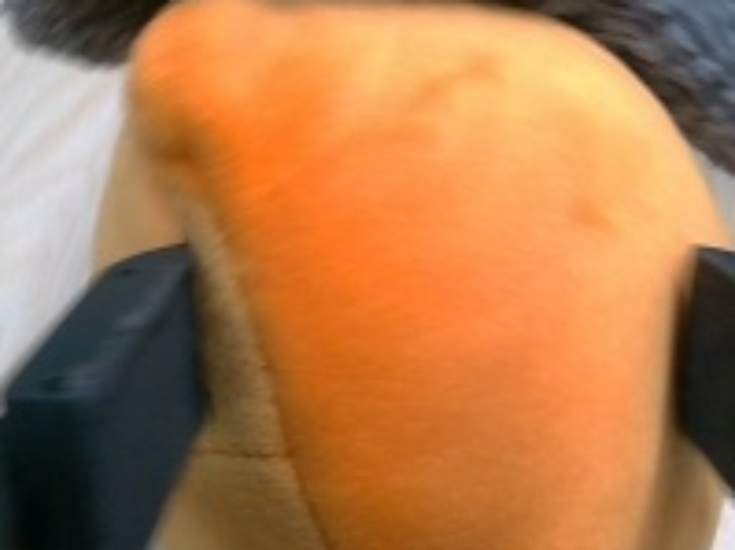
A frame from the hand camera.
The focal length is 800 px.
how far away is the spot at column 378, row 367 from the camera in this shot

approx. 0.081 meters

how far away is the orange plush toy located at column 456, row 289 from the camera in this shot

approx. 0.083 meters

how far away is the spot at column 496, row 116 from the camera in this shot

approx. 0.090 meters

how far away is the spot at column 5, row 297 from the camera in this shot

approx. 0.235 meters

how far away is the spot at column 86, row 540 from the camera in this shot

approx. 0.065 meters

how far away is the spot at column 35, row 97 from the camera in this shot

approx. 0.289 meters

